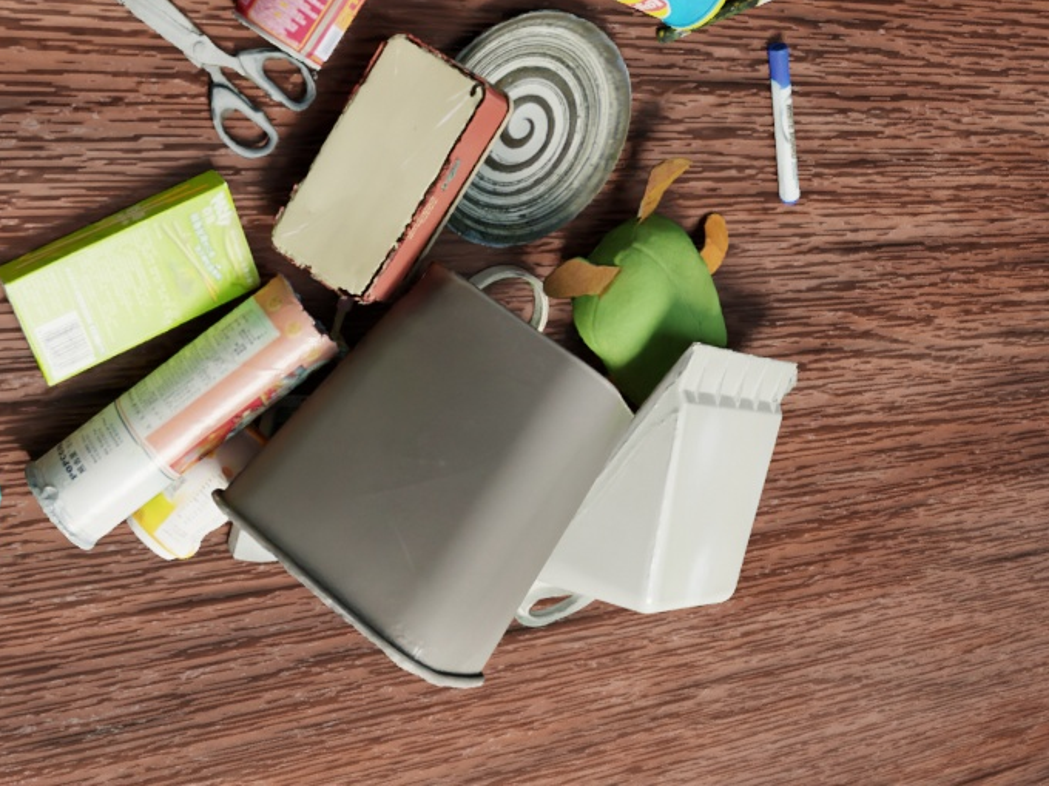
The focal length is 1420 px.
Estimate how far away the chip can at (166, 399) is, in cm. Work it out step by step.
Opposite edges: (47, 516), (305, 312)
Actual size across the view ≈ 22.0 cm
Size in pixels = √((305 - 47)² + (516 - 312)²) = 329 px
Distance from the camera = focal length × actual size / size in pixels = 1420 × 22.0 / 329 = 95.0 cm
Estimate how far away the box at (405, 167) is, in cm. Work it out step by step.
Opposite edges: (456, 63), (322, 284)
Actual size across the view ≈ 17.0 cm
Size in pixels = √((456 - 322)² + (284 - 63)²) = 258 px
Distance from the camera = focal length × actual size / size in pixels = 1420 × 17.0 / 258 = 93.6 cm
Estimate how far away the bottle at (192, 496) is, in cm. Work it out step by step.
Opposite edges: (138, 538), (263, 440)
Actual size across the view ≈ 11.2 cm
Size in pixels = √((263 - 138)² + (538 - 440)²) = 159 px
Distance from the camera = focal length × actual size / size in pixels = 1420 × 11.2 / 159 = 100.0 cm
